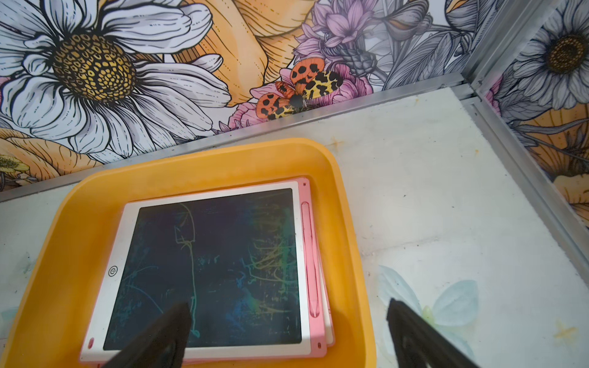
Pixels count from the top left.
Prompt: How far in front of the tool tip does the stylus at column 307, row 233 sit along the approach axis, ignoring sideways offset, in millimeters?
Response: Around 146 millimeters forward.

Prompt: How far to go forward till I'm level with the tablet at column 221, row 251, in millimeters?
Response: Roughly 141 millimeters.

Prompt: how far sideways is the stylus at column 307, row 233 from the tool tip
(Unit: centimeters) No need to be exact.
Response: 2 centimeters to the right.

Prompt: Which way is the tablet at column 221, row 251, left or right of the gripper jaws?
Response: Confirmed: left.

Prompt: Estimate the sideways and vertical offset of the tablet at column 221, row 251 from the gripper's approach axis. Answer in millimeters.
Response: Move the gripper 88 millimeters to the left and 92 millimeters down.

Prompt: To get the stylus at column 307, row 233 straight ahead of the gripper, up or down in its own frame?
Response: To aim directly at the stylus at column 307, row 233, the end effector must shift, in its own frame, down.

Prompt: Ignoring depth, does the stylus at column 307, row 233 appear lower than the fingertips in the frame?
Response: No.

